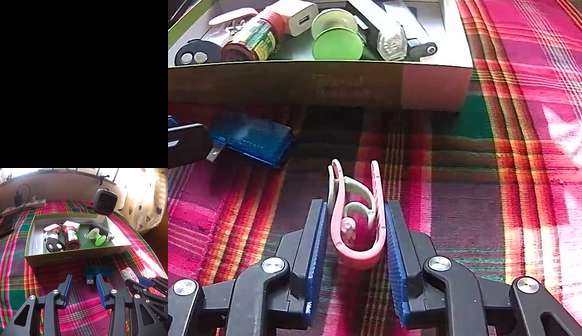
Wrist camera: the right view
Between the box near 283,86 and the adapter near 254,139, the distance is 3.9 cm.
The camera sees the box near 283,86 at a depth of 16.4 cm.
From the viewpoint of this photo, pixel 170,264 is 12.0 cm away.
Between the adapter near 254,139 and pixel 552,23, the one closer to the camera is the adapter near 254,139.
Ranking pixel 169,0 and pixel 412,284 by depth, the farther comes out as pixel 169,0.
